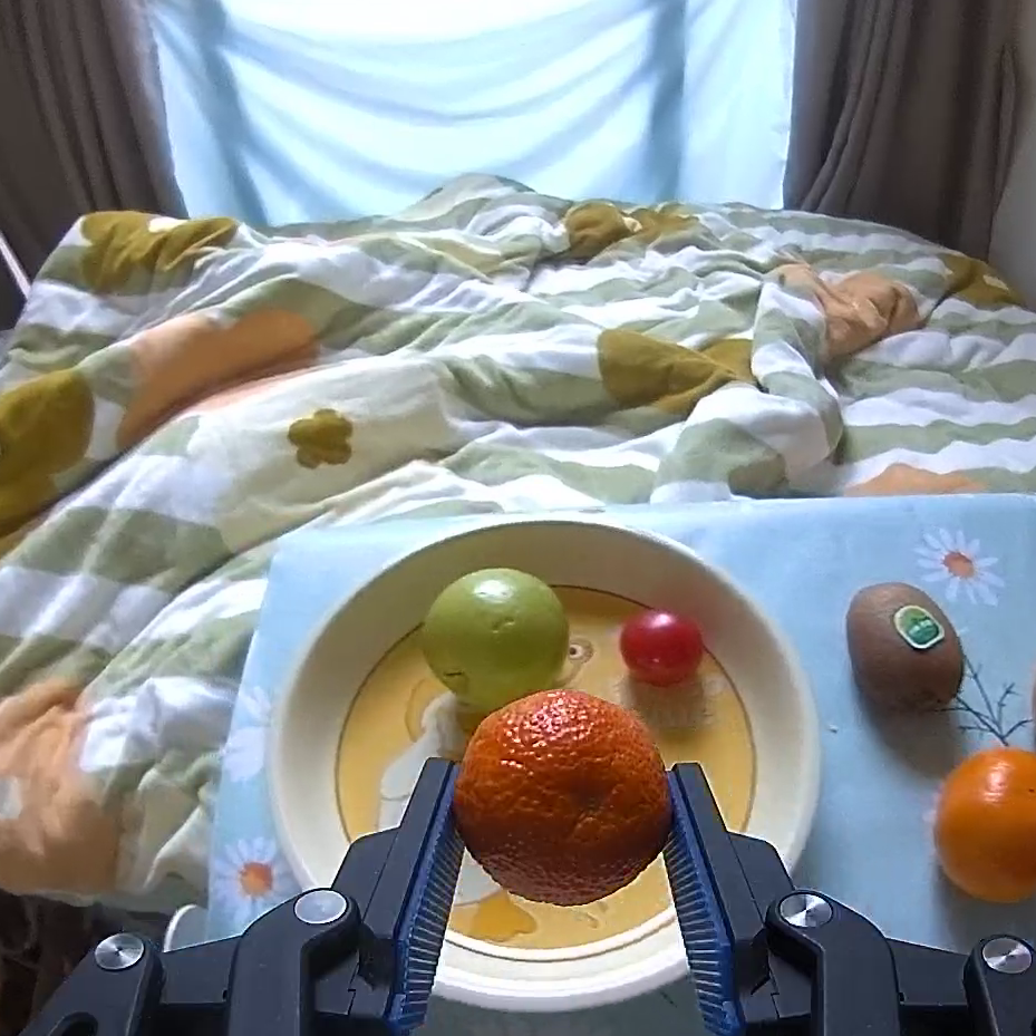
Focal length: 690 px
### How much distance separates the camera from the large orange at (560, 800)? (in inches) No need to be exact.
About 4 inches.

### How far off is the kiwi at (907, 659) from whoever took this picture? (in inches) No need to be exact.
The camera is 10 inches from the kiwi at (907, 659).

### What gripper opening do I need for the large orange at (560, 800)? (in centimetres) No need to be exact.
The large orange at (560, 800): about 3 centimetres.

